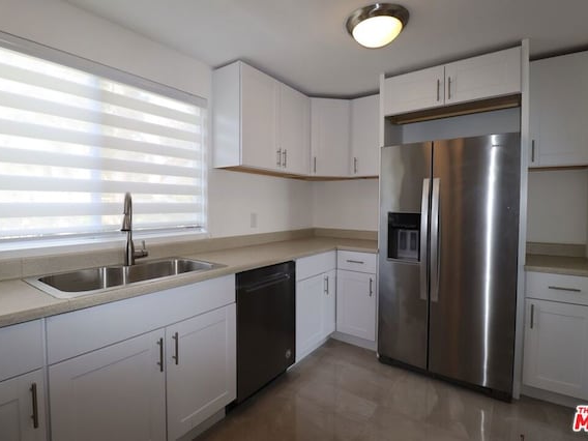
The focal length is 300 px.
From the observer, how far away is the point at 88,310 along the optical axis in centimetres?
118

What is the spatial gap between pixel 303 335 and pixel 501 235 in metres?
1.55

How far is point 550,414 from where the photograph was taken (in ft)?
6.16

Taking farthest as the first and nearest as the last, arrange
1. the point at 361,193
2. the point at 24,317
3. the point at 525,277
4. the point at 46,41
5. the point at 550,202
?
the point at 361,193 > the point at 550,202 > the point at 525,277 > the point at 46,41 > the point at 24,317

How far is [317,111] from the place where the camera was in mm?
2912

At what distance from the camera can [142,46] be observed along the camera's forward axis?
192cm

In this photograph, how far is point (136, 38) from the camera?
6.19 feet

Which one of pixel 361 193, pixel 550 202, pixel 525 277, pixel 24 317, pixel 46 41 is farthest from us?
pixel 361 193

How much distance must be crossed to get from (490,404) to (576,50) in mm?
2459

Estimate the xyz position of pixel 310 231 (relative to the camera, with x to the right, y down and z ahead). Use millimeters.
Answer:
(183, 125, 3460)

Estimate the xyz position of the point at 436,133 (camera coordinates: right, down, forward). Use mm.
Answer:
(1265, -778, 2693)

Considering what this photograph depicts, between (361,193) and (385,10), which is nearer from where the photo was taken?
(385,10)

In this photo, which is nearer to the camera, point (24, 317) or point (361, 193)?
point (24, 317)

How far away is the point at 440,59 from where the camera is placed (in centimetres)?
222

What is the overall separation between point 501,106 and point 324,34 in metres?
1.46

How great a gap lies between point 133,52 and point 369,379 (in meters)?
2.74

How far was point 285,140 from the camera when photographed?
258 centimetres

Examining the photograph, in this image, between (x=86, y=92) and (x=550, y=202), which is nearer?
(x=86, y=92)

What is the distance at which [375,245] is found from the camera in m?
2.77

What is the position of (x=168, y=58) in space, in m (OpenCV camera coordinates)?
(-0.86, -1.11, 2.06)

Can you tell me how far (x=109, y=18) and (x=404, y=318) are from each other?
2751mm

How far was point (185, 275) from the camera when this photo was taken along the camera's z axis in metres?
1.54

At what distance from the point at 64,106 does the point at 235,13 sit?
1.06m
